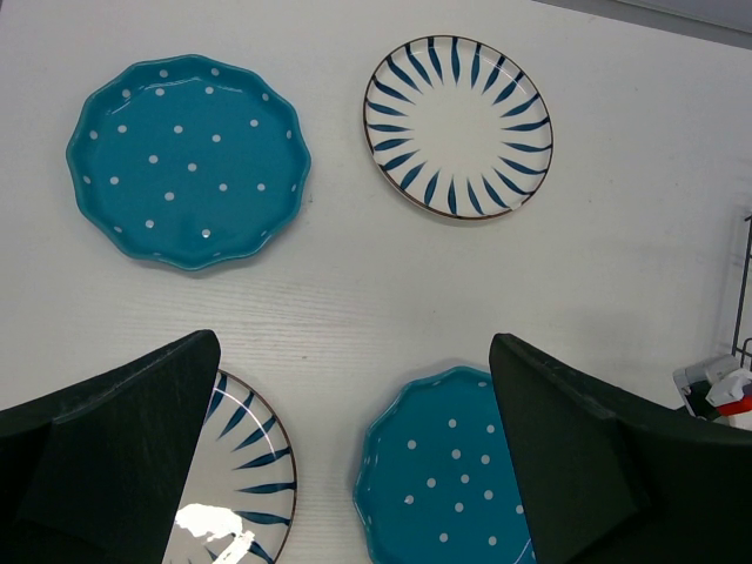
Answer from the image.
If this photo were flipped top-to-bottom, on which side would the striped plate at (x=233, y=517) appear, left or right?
Left.
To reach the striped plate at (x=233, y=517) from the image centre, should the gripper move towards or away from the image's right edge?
Away from.
